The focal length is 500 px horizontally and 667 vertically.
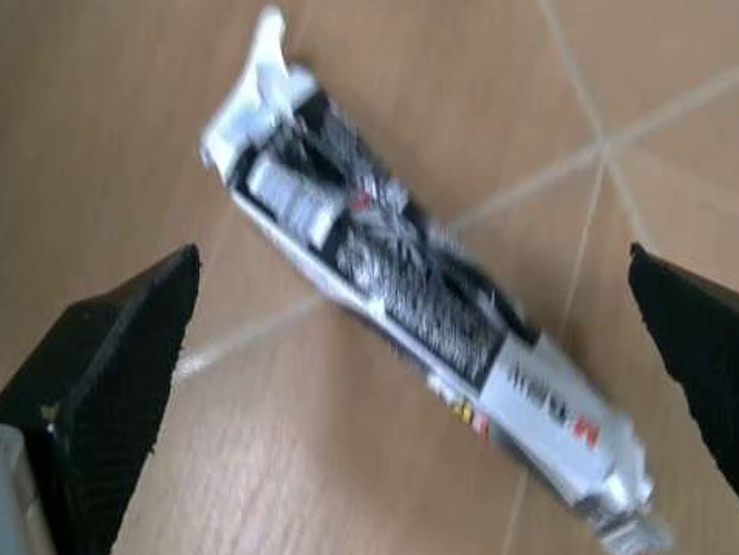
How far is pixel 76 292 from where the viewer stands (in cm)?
22.8

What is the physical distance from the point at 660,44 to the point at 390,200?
15.0cm

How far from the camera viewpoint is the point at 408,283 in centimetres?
19.6

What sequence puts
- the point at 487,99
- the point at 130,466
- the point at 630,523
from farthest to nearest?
1. the point at 487,99
2. the point at 630,523
3. the point at 130,466

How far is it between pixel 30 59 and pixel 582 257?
282mm

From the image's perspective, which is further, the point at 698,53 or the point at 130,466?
the point at 698,53

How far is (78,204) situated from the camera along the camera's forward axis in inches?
9.26

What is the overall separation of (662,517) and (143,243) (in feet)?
0.794

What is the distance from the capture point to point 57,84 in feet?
0.807

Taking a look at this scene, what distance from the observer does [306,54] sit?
0.245 meters

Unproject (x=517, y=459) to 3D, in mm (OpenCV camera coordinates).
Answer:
(57, 52, 194)

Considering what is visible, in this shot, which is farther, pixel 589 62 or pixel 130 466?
pixel 589 62

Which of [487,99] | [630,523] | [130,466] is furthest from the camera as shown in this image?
[487,99]

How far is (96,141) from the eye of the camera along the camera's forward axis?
0.241 m

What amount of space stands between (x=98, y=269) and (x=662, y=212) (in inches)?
10.24

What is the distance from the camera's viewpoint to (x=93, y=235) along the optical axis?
0.232 metres

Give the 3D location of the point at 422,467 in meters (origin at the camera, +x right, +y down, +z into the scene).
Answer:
(0.022, 0.060, 0.211)

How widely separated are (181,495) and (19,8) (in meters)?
0.209

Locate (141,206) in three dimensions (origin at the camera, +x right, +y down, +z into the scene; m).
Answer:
(-0.108, -0.025, 0.234)

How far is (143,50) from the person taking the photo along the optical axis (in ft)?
0.814

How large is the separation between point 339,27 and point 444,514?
17.8 centimetres

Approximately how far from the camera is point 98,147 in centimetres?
24.0

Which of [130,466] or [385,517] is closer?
[130,466]
